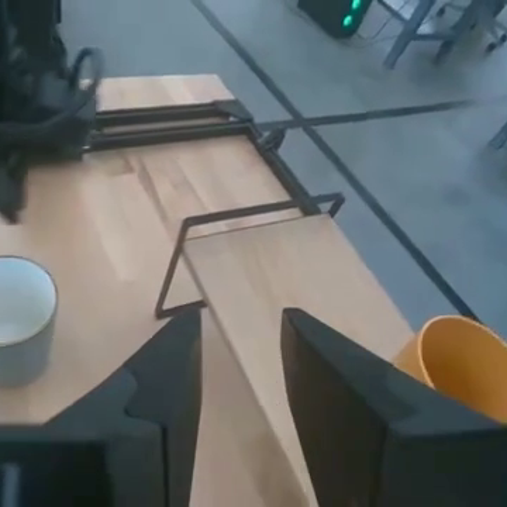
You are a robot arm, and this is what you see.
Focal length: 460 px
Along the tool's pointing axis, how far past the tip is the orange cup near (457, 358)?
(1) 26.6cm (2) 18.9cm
2
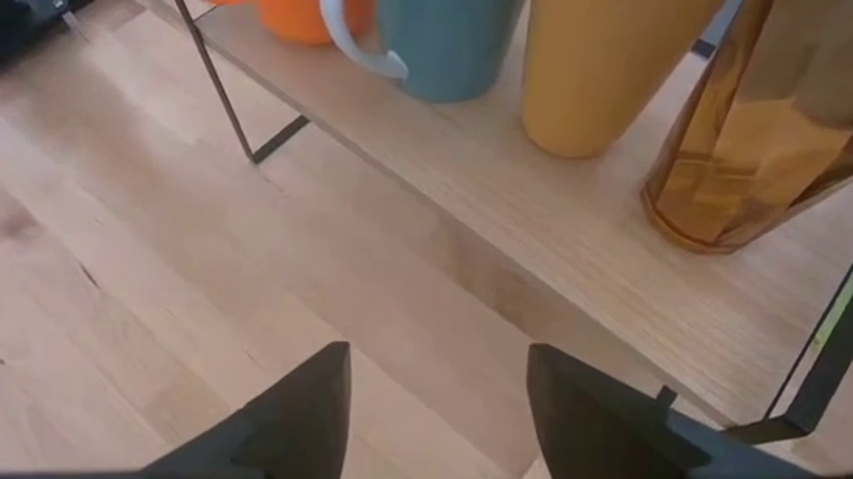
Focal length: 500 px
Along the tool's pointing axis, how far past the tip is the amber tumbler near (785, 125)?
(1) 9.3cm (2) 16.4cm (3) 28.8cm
1
